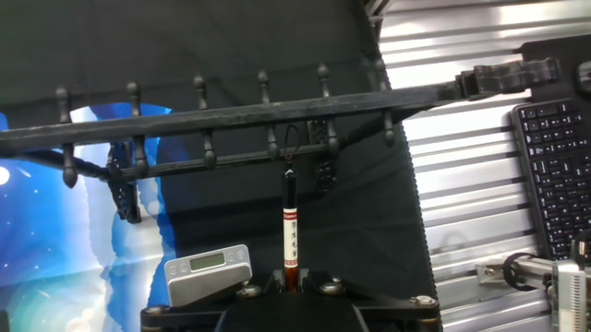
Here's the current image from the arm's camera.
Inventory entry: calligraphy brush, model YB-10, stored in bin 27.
- Can you tell how far the pen rack at pixel (231, 117) is from the camera? Give it in inches. Leave out the unit.
= 8.9
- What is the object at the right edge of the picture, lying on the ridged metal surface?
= It is a black computer keyboard.
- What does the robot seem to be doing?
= Hanging a brush on a rack, or taking it off
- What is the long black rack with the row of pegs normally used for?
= Hanging brushes or pens
- Estimate the camera's range to the keyboard at pixel (554, 175). Give it in inches. Leave out the unit.
= 24.4
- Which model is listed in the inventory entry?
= YB-10
- In this picture, how far from the camera is point (191, 76)? Give it in inches. Leave out the unit.
= 22.4
- Tell me the distance from the viewpoint to point (280, 193). Give it in inches. Leave out the unit.
= 22.5
